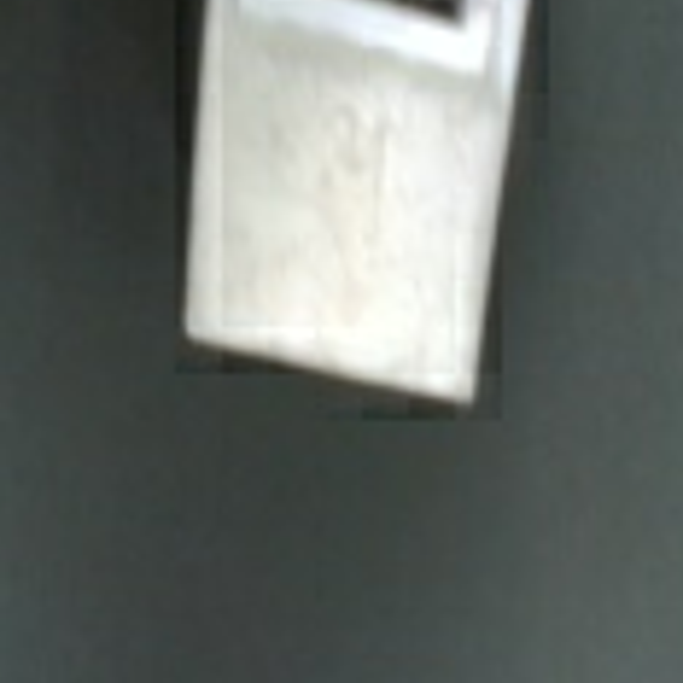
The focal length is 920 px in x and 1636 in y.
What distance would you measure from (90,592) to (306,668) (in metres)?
0.032

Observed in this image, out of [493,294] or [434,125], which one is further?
[493,294]

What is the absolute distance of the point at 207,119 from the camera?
88mm

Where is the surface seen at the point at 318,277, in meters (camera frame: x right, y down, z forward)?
(-0.002, -0.004, 0.091)

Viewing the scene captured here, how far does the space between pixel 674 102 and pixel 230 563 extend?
7.0 cm

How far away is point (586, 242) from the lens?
0.129 m

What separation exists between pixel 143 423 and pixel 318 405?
0.024 meters

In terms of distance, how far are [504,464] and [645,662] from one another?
0.029 metres

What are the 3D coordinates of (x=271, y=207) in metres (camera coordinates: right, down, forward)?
(-0.007, -0.007, 0.089)

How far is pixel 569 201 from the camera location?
0.418 feet

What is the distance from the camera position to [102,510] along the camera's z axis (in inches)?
5.04

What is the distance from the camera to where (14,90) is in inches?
4.52

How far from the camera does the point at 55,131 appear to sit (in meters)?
0.116

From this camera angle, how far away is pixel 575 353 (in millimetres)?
132

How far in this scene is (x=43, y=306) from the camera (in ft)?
0.397

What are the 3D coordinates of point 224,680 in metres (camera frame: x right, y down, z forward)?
(-0.017, 0.028, 0.136)

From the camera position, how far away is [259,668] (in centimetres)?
13.6

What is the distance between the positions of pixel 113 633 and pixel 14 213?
37mm

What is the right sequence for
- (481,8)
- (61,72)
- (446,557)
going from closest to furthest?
(481,8) < (61,72) < (446,557)

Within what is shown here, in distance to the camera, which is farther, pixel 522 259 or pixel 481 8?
pixel 522 259

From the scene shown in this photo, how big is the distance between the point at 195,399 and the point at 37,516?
24 millimetres

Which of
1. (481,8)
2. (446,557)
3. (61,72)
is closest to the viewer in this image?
(481,8)

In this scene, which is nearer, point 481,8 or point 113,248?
point 481,8
